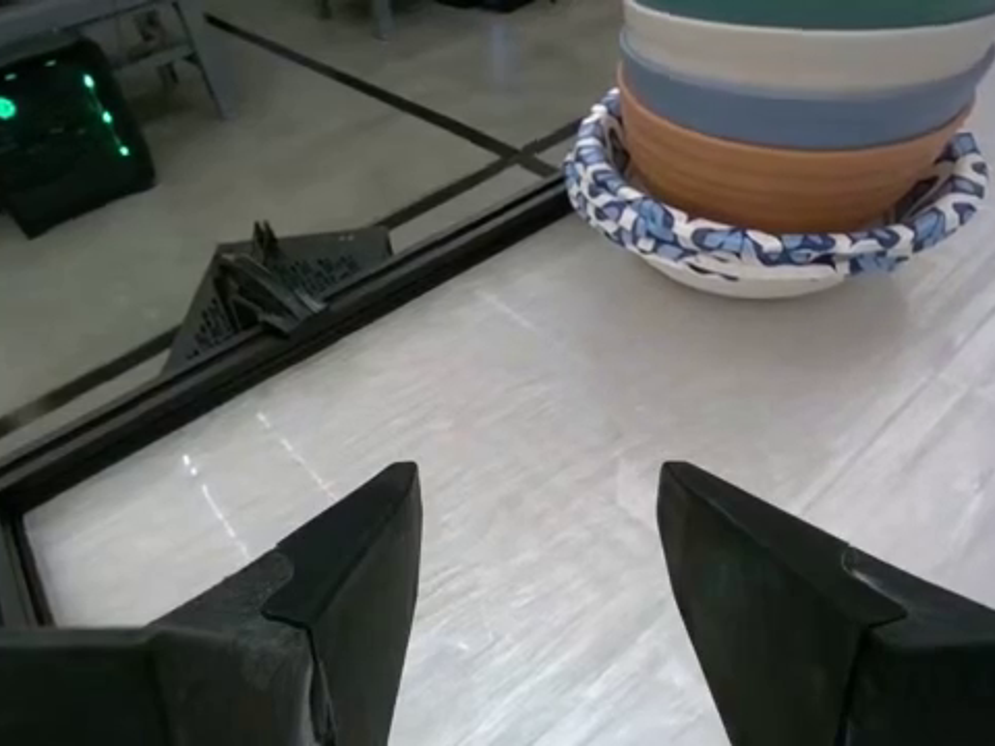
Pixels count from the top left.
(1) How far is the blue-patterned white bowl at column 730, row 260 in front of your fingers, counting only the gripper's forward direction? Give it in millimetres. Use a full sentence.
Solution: The approach-axis offset between the TCP and the blue-patterned white bowl at column 730, row 260 is 172 millimetres.
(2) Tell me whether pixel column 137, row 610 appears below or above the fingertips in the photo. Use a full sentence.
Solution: Pixel column 137, row 610 appears below the fingertips in the photo.
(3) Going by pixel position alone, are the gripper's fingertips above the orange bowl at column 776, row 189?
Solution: No.
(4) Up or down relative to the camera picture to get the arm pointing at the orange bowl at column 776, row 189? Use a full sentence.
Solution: For pointing at the orange bowl at column 776, row 189, the required shift in the wrist image is up.
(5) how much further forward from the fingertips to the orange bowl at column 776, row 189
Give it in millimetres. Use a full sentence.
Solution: The approach depth from the fingertips to the orange bowl at column 776, row 189 is about 175 millimetres.
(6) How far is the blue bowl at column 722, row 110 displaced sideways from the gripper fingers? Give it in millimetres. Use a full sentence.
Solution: The TCP must translate sideways to align with the blue bowl at column 722, row 110, by 82 millimetres right.
